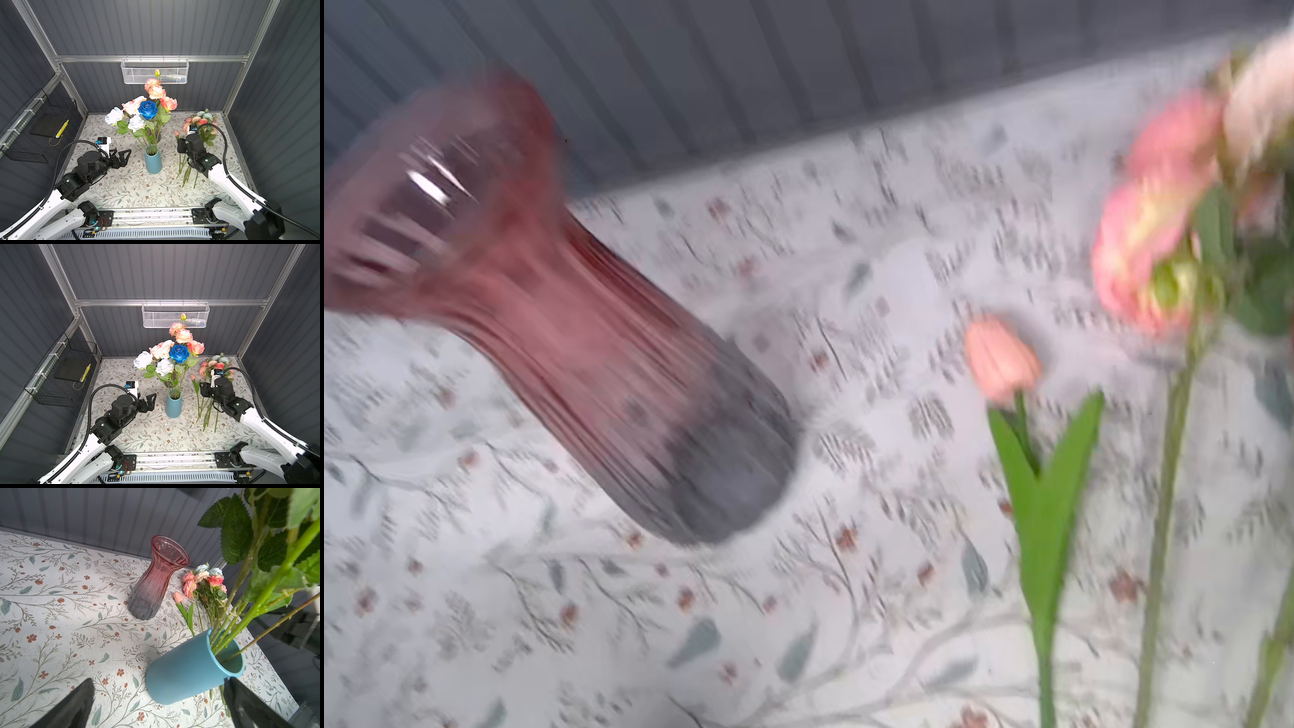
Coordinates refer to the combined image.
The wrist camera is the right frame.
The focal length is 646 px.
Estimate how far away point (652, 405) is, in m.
0.28
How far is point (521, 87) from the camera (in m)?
0.23
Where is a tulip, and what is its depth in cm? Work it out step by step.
Location: (1005, 358)
Opposite edges: (978, 315), (1019, 391)
Size in the image = √((1019 − 978)² + (391 − 315)²) = 86 px
True size ≈ 4.3 cm
Distance from the camera = focal length × true size ÷ size in the image = 646 × 4.3 ÷ 86 = 32.3 cm
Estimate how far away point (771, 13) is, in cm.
47.6
